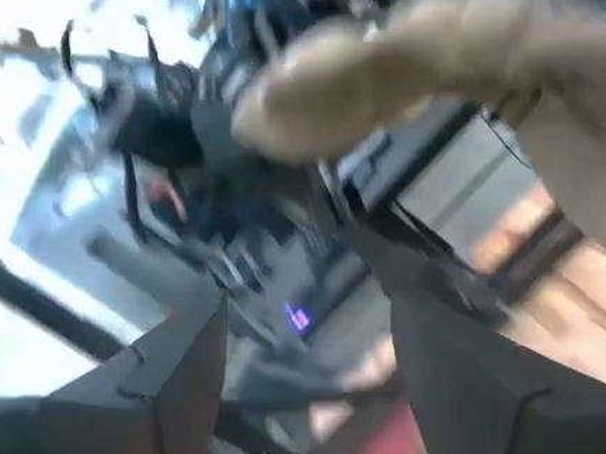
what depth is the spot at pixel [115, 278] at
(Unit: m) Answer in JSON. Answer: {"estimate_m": 5.185}
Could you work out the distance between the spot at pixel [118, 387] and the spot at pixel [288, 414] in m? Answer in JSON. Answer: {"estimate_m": 0.700}
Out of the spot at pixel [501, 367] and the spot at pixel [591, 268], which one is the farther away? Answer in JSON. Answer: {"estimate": "spot at pixel [591, 268]"}
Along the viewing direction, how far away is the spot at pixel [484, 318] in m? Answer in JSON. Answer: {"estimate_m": 0.682}
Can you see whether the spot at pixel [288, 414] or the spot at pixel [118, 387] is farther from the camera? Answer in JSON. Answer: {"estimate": "spot at pixel [288, 414]"}
